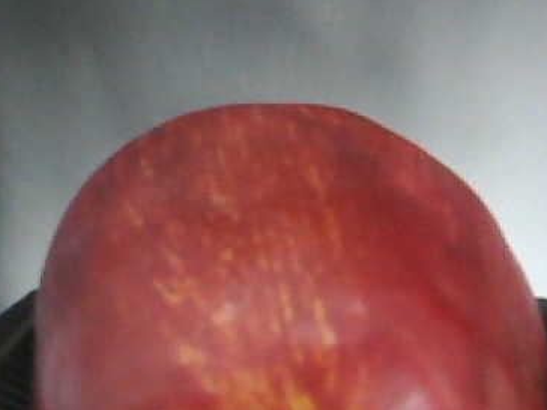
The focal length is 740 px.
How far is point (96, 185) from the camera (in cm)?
10.2
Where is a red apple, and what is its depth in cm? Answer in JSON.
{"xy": [295, 356], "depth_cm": 7.7}
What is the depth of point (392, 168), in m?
0.097
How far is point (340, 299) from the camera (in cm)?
8.0
